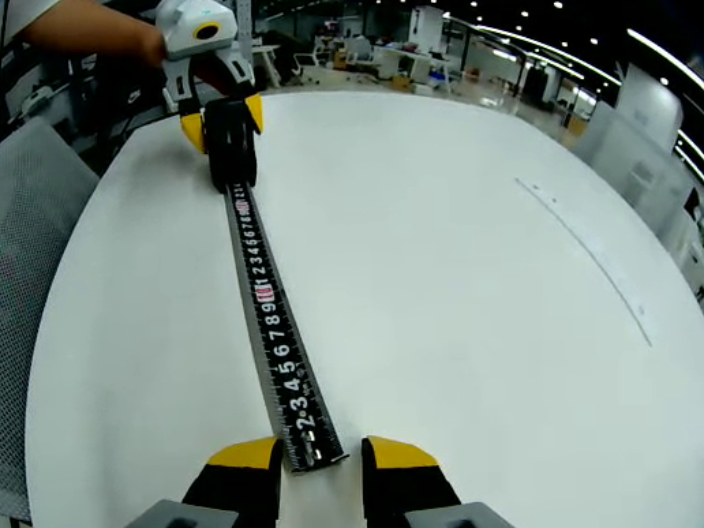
Question: From the camera, how far is the dark numbered blade at (272, 318)? Measure in inches. Roughly is fine. Leave out the unit.
Answer: 6

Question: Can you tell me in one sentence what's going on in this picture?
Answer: A black tape measure with white numbers is stretched across a white table between a gripper in the foreground and another gripper at the far side, with an office-like room in the background.

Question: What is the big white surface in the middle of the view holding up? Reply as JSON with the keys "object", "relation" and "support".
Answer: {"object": "tape measure", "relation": "on", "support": "white table"}

Question: checking depth order, pixel (161, 408) or pixel (386, 145) nearer the camera?
Answer: pixel (161, 408)

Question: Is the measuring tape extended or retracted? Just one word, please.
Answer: Extended

